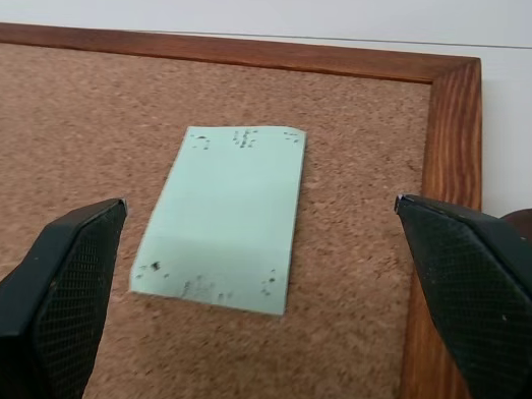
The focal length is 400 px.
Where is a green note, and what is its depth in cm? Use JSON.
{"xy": [225, 217], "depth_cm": 13.8}
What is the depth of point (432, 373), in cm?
9.9
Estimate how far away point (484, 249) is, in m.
0.07
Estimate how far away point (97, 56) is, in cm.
21.4
